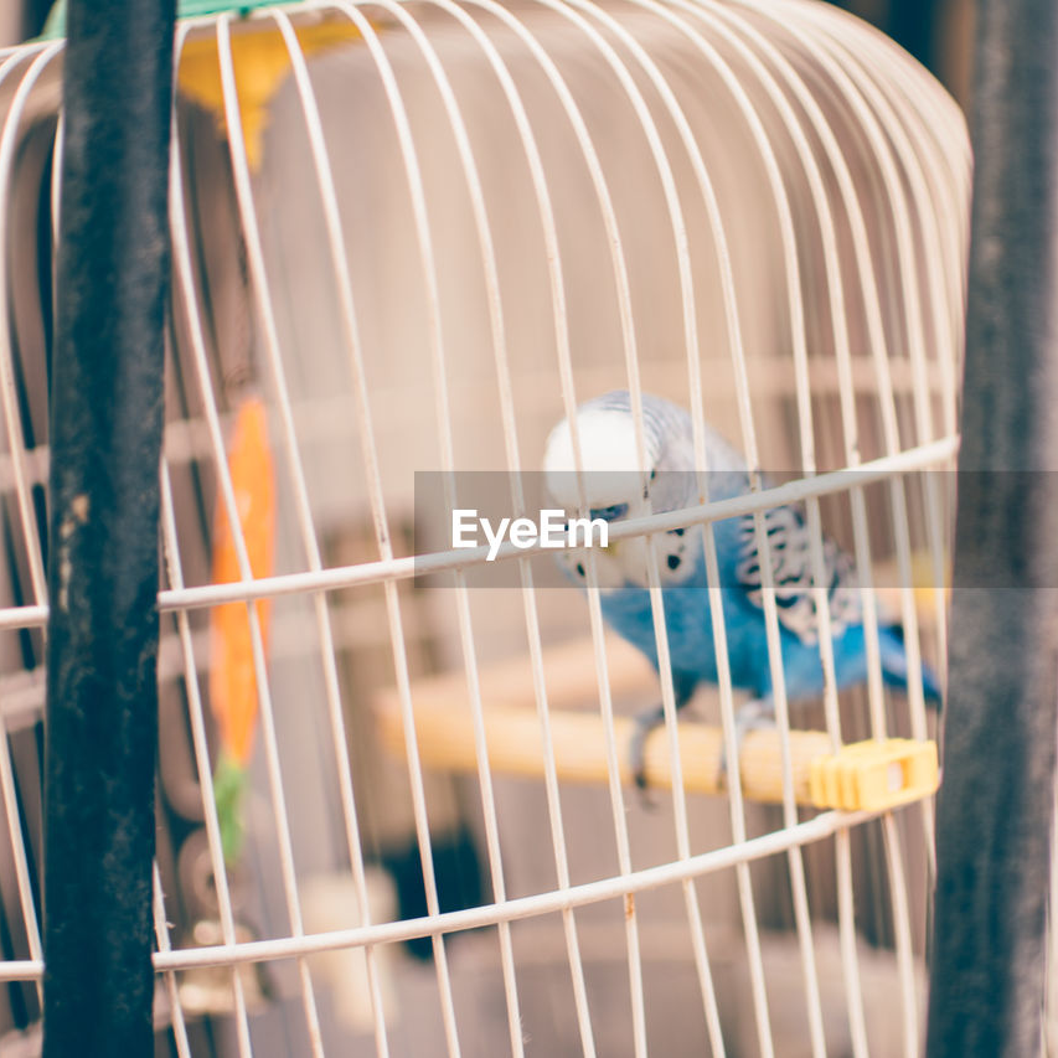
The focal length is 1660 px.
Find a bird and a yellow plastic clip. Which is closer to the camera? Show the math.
Bird: pixel (686, 564), depth ≈ 50.7 cm
Yellow plastic clip: pixel (875, 774), depth ≈ 39.8 cm
Depths: 39.8 < 50.7
Closer: yellow plastic clip
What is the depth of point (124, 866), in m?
0.312
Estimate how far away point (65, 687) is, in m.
0.311
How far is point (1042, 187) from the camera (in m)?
0.287
